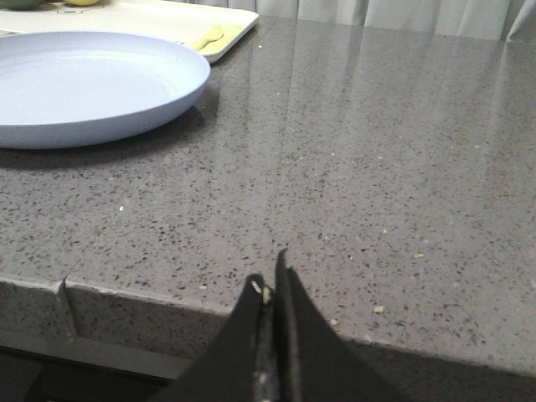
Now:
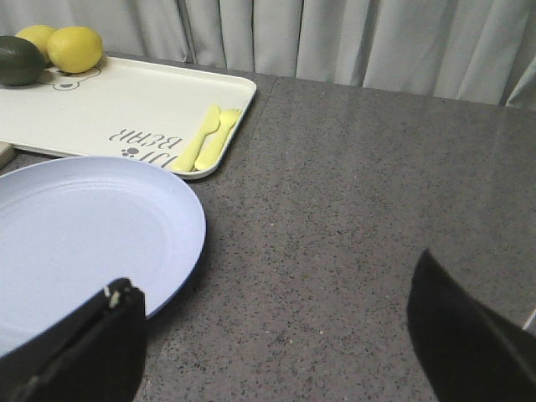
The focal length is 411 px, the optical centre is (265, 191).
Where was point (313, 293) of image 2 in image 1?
[323, 133]
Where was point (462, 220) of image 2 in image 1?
[472, 99]
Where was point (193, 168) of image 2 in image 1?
hidden
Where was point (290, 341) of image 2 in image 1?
[300, 158]
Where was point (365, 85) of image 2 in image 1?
[366, 25]
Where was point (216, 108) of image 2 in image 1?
[218, 26]
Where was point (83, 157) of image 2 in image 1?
[85, 31]
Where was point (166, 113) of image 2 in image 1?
[168, 30]
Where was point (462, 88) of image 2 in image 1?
[462, 25]
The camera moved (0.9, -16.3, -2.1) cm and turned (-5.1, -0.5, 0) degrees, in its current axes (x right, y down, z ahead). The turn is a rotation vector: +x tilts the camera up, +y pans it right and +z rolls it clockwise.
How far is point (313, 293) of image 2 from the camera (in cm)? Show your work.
In image 1: (323, 133)
Lens distortion: small
Corrected for the turn = (323, 133) rotated by (5.1, 0.5, 0) degrees = (328, 95)
Parallax in y = 95 − 293 = -198 px
Pixels from centre = 95 − 191 = -96 px
Depth = (focal length × move down − pixels from centre × move ahead) / parallax = (411 × (-16.3) − (-96) × (-2.1)) / (-198) = (-6699.3 − 201.6) / (-198) = -6900.9 / (-198) = 34.9 cm
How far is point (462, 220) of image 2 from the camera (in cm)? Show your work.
In image 1: (472, 99)
Lens distortion: small
Corrected for the turn = (472, 99) rotated by (5.1, 0.5, 0) degrees = (482, 59)
Parallax in y = 59 − 220 = -161 px
Pixels from centre = 59 − 191 = -132 px
Depth = (focal length × move down − pixels from centre × move ahead) / parallax = (411 × (-16.3) − (-132) × (-2.1)) / (-161) = (-6699.3 − 277.2) / (-161) = -6976.5 / (-161) = 43.3 cm
